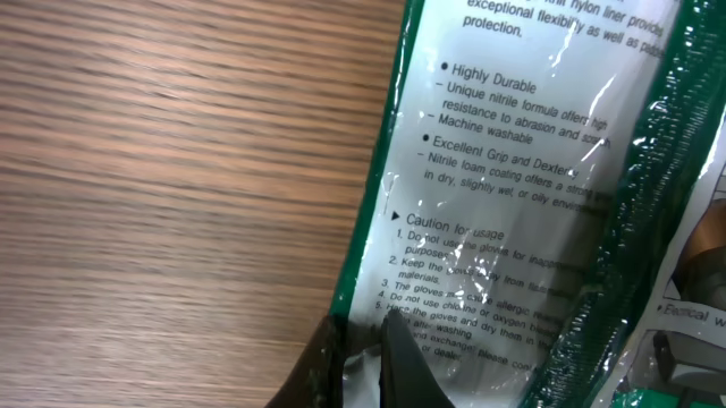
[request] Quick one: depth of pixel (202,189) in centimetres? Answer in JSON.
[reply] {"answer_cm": 9.3}
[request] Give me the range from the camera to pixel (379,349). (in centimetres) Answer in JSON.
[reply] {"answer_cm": 9.7}
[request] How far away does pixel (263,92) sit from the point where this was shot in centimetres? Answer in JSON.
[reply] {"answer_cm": 8.9}
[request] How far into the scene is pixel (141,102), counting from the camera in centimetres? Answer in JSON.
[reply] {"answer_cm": 8.8}
